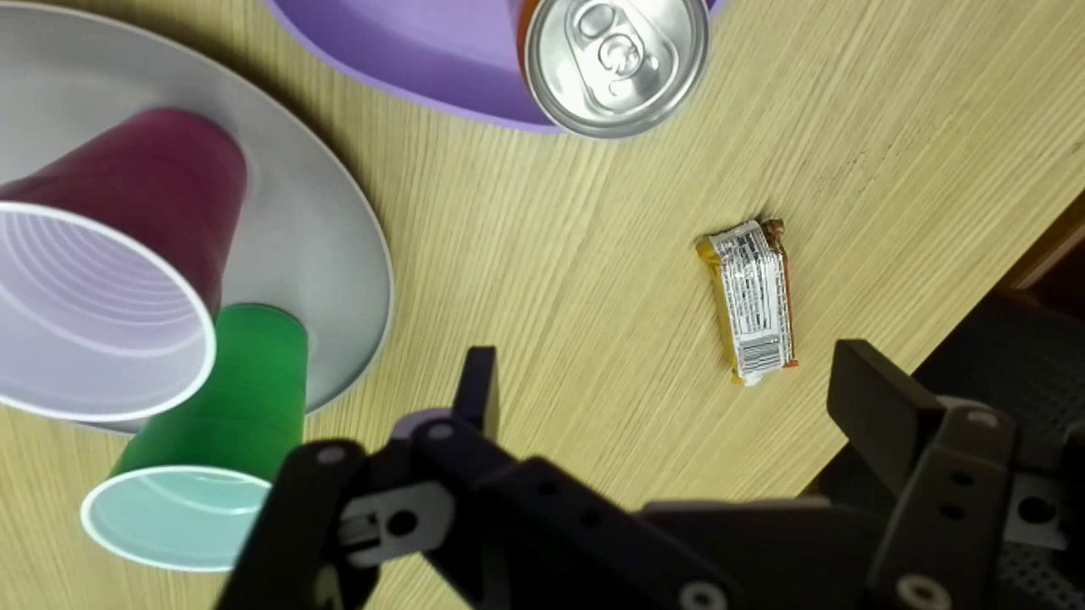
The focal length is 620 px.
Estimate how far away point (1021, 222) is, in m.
0.373
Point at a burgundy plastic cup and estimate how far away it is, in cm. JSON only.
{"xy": [119, 219], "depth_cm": 19.0}
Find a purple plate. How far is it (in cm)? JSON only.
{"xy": [427, 49], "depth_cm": 27.1}
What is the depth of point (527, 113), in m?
0.274
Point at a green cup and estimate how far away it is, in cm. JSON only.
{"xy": [171, 511], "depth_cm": 31.4}
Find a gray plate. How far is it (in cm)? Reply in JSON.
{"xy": [88, 69], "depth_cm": 26.2}
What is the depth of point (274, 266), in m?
0.337
